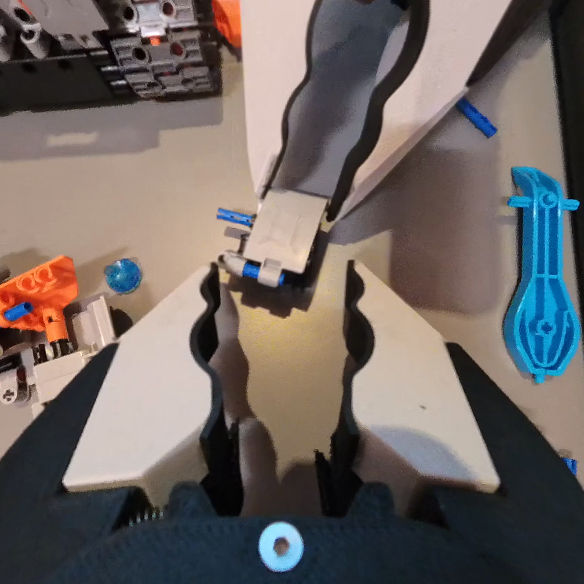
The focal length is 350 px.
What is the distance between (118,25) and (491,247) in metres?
0.186

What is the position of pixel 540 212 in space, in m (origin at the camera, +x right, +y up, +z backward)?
(0.107, 0.034, -0.156)

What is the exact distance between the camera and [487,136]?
17.7cm

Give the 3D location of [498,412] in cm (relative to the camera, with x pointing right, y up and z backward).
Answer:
(4.2, -2.5, -7.4)

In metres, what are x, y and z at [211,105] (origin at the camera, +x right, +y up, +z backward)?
(-0.043, 0.098, -0.187)

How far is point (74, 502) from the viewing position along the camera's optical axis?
0.185 ft

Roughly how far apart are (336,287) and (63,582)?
0.442 feet

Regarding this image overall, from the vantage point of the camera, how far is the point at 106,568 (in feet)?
0.150

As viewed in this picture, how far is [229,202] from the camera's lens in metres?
0.174

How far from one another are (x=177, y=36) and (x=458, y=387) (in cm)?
16.9

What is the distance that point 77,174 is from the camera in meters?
0.179

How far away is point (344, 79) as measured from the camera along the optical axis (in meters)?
0.189

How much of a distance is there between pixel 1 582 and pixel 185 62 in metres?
0.179

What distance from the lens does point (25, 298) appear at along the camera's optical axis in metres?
0.147

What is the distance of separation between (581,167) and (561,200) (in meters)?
0.025

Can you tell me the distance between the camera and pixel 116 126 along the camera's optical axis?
18.6 cm

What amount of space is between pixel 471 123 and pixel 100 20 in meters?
0.170

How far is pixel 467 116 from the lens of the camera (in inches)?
7.06
